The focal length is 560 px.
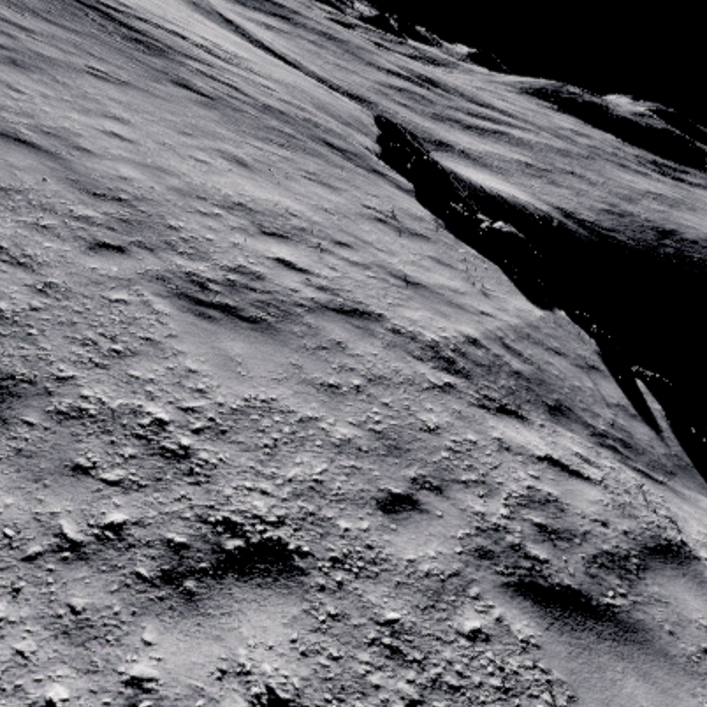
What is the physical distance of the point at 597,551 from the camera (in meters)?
4.68

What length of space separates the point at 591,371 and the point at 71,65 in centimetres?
1163

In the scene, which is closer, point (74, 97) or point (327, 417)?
point (327, 417)

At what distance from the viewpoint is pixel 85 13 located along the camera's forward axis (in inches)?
667

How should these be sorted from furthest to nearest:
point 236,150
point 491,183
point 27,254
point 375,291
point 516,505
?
point 491,183, point 236,150, point 375,291, point 27,254, point 516,505

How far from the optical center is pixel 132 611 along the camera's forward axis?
269cm

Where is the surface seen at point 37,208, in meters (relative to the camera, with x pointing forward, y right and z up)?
(6.17, -3.45, 1.54)

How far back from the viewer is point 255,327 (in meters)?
5.72

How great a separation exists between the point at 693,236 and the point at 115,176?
92416 mm

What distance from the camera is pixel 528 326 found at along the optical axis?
976 cm

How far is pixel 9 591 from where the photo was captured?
253 centimetres

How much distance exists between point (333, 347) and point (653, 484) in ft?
14.8

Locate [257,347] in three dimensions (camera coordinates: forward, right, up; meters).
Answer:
(5.41, -0.93, 0.03)

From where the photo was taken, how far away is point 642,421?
9288mm

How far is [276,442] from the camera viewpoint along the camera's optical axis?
169 inches

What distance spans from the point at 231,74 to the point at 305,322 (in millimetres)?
15374

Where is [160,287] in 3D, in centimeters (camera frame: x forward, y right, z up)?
(570, -196, 63)

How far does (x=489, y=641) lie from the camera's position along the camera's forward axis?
3424 mm

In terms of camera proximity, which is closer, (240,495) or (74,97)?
(240,495)

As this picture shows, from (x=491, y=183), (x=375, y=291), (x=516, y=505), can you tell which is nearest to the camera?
(x=516, y=505)

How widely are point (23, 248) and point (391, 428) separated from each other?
12.7 ft

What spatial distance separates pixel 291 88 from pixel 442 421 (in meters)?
19.7

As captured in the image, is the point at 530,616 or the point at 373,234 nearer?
the point at 530,616
